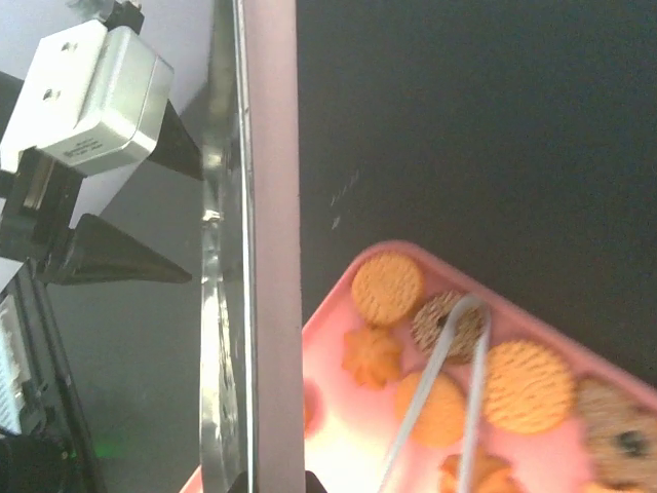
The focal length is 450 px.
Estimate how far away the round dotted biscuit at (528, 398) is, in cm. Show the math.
Physical size ~ 4.7 cm
Edges: (526, 434), (533, 343)
Size in pixels = sqrt((533 - 526)**2 + (434 - 343)**2) = 91 px
Distance from the camera = focal length * physical size / size in pixels = 450 * 4.7 / 91 = 23.2 cm
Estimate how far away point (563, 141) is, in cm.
27.5
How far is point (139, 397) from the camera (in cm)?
40.7
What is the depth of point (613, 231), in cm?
24.4
